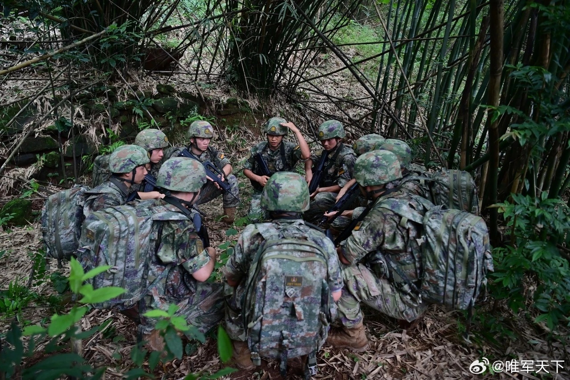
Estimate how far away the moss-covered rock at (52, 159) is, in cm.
580.5
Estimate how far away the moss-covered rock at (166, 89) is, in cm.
685.5
